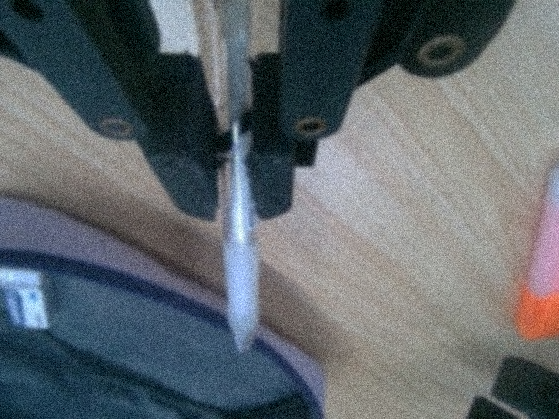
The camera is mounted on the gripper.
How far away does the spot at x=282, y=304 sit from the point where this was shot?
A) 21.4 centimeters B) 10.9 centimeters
A) 21.4 centimeters
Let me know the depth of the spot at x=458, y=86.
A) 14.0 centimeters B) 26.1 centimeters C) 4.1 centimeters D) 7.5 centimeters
A) 14.0 centimeters
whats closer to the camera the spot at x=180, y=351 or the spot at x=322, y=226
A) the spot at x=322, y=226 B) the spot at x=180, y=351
A) the spot at x=322, y=226
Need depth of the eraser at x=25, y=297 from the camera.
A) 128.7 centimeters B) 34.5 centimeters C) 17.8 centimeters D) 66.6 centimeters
C) 17.8 centimeters
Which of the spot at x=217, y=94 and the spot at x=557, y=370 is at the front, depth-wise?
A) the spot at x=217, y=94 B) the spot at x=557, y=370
A) the spot at x=217, y=94
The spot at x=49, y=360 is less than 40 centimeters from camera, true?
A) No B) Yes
B) Yes
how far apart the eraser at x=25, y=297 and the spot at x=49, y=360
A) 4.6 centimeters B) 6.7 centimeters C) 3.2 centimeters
B) 6.7 centimeters
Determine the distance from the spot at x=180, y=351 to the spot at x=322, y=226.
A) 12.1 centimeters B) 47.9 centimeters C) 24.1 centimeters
A) 12.1 centimeters
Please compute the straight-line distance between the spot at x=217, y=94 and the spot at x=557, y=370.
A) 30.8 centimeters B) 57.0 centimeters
A) 30.8 centimeters
